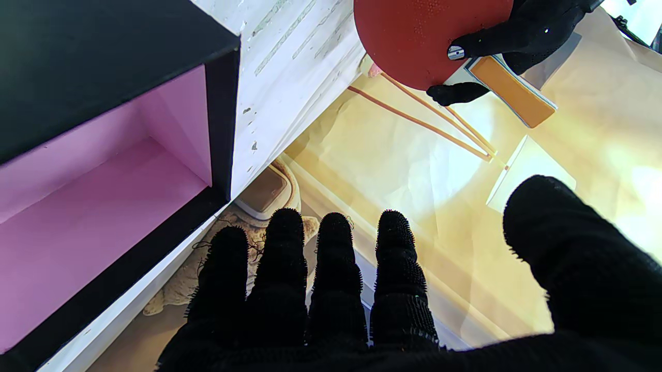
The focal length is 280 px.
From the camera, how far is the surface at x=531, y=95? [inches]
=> 11.3 in
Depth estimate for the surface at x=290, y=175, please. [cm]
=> 57.4 cm
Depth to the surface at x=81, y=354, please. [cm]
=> 42.8 cm
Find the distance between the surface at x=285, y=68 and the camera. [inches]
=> 12.1 in
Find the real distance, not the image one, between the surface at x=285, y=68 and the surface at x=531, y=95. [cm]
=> 25.7 cm
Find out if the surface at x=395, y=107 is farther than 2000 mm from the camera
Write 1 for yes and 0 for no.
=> 0
